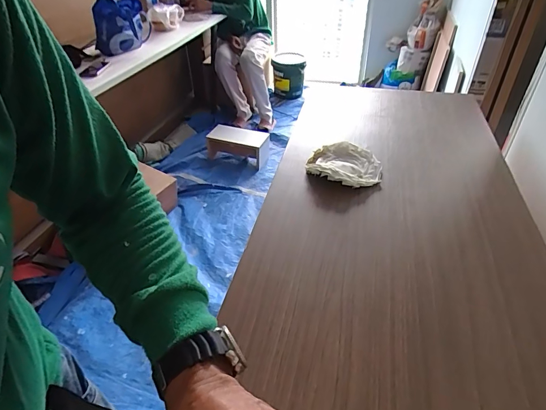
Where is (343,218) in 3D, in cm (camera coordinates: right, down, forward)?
(14.8, 2.9, 77.0)

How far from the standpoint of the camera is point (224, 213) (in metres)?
1.985

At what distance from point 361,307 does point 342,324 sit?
49 millimetres

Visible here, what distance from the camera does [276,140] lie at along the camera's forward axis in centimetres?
252.3

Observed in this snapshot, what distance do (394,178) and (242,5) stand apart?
6.712 ft

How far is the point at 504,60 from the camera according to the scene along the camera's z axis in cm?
171.1

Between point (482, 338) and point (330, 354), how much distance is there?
232 mm

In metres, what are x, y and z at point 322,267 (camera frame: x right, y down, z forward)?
(0.091, 0.115, 0.678)

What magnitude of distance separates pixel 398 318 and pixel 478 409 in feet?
0.505

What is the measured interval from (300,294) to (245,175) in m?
1.683

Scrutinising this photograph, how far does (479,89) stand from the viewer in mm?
1763

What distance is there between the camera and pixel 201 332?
30.3 cm

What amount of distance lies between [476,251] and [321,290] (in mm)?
304

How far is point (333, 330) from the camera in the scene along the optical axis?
22.37 inches

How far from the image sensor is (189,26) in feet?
6.895

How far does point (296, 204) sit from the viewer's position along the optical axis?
0.834 m

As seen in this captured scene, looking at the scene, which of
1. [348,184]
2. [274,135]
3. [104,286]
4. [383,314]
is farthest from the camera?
[274,135]

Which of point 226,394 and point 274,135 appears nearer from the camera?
point 226,394

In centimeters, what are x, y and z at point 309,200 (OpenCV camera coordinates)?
(8.4, -1.1, 83.7)

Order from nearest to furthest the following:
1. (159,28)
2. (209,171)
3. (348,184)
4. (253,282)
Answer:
1. (253,282)
2. (348,184)
3. (159,28)
4. (209,171)

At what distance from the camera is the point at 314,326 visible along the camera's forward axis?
0.575m

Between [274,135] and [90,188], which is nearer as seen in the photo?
[90,188]

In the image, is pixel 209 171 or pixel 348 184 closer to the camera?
pixel 348 184
